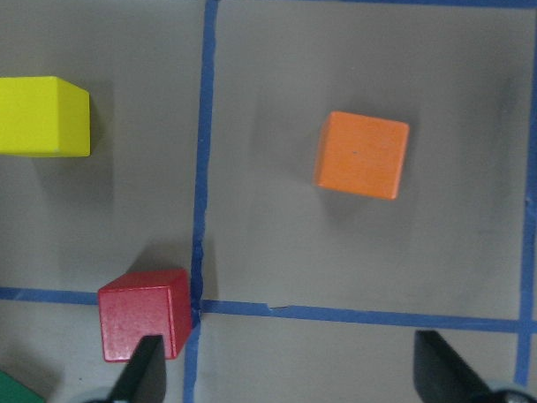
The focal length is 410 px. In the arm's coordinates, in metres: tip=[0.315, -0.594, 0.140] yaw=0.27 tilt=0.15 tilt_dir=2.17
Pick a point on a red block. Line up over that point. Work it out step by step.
Red block: pixel (143, 303)
Spot straight below the gripper: (282, 276)
Error right in the image ≈ -0.089 m
Error up in the image ≈ -0.008 m
Image right, in the arm's axes = (cos(yaw), sin(yaw)) = (cos(0.27), sin(0.27)) = (0.964, 0.267)
Image up, in the arm's axes = (-sin(yaw), cos(yaw)) = (-0.267, 0.964)
Move = error right * image right + error up * image up = -0.089 * (0.964, 0.267) + (-0.008) * (-0.267, 0.964) = (-0.084, -0.031) m
Target = tip + move = (0.315, -0.594) + (-0.084, -0.031) = (0.231, -0.625) m
Length of the move = sqrt((-0.084)^2 + (-0.031)^2) = 0.090 m
Lined up already (within 0.02 m)? 0.090 >= 0.02, so no
